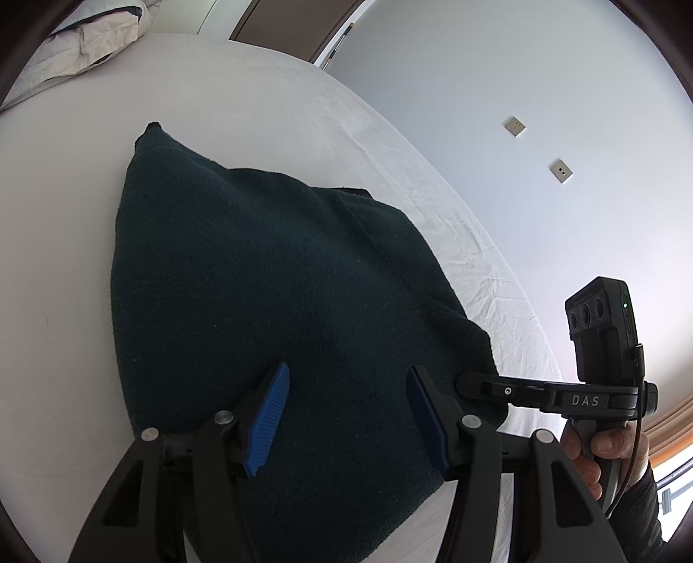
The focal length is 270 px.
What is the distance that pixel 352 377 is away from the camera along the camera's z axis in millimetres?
132

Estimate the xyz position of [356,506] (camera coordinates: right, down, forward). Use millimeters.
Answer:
(4, 93, 93)

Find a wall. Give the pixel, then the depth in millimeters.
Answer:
[520,130], 891 millimeters

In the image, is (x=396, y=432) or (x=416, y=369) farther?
(x=396, y=432)

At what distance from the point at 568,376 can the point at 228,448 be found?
4.983 ft

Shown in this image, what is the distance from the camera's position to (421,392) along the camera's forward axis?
9.1cm

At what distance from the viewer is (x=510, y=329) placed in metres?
0.34

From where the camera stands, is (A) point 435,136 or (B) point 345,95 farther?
(A) point 435,136

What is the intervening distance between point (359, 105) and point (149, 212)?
2.488ft

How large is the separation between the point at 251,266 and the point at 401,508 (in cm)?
14.4

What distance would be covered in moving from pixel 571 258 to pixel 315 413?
4.289ft

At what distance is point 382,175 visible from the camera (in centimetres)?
38.5

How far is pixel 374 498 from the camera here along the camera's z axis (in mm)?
99

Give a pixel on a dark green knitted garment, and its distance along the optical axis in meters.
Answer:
(269, 295), 0.125 meters

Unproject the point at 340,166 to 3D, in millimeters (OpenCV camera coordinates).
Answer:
(-9, -180, 326)

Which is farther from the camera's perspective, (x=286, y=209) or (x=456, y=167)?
(x=456, y=167)

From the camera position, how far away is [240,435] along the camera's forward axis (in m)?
0.07

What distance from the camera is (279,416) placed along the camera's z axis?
0.09 meters

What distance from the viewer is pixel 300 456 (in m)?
0.10
